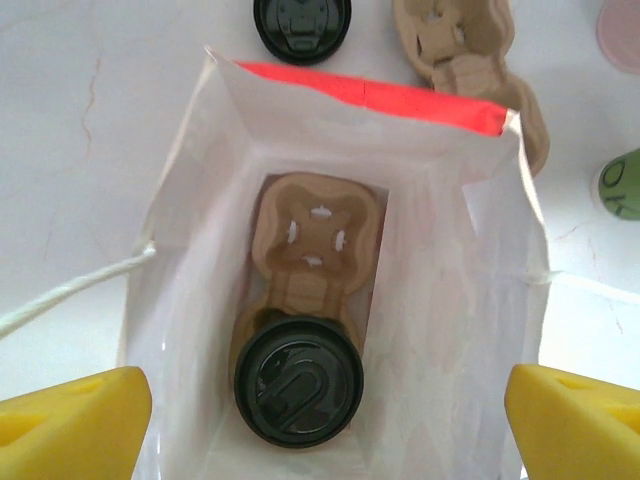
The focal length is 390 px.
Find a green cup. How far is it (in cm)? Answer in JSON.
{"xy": [625, 185], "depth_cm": 35.1}
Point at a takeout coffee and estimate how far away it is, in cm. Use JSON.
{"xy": [299, 380], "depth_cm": 25.5}
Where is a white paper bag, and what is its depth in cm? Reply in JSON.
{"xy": [200, 249], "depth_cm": 20.3}
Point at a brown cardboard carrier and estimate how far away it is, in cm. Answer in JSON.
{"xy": [319, 225], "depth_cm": 38.7}
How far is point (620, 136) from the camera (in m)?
0.40
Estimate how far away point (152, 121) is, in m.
0.39
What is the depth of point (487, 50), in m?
0.37
